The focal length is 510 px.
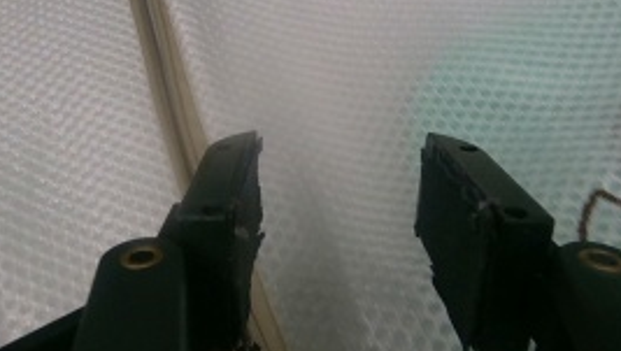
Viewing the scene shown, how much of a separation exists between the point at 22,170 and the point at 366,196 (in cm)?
10.9

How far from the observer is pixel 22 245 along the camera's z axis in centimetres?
14.7

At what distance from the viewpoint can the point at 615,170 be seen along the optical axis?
0.438 ft

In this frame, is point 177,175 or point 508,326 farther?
point 177,175

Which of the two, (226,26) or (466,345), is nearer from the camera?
(466,345)

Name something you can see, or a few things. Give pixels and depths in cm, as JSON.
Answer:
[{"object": "tan zip", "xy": [177, 112], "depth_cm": 16.7}, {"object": "bag", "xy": [519, 24], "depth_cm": 17.5}]

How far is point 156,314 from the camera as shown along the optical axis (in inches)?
2.39

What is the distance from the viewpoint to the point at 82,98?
168mm

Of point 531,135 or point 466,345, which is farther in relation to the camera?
point 531,135

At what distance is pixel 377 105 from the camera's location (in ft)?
0.552

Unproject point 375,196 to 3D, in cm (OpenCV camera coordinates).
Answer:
(1.9, 0.6, 15.4)

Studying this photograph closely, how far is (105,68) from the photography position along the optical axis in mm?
173

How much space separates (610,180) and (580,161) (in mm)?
10

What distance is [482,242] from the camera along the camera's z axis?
0.244ft

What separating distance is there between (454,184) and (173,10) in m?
0.137

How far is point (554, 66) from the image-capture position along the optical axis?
0.535ft

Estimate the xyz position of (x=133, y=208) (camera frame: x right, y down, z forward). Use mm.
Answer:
(-54, 10, 153)

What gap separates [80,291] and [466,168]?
0.368 ft
